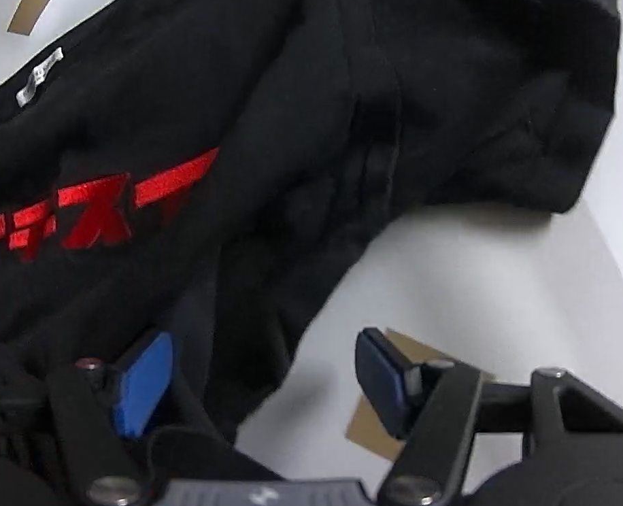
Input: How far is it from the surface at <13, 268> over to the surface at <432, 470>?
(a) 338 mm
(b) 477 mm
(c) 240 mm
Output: (c)
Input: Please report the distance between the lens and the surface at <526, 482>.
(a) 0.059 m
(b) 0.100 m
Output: (a)
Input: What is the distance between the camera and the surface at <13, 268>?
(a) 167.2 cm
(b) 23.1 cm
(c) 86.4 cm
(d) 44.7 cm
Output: (b)
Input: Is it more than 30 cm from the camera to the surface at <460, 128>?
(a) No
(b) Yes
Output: (a)
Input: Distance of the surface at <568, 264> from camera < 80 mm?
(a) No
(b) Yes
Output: (a)
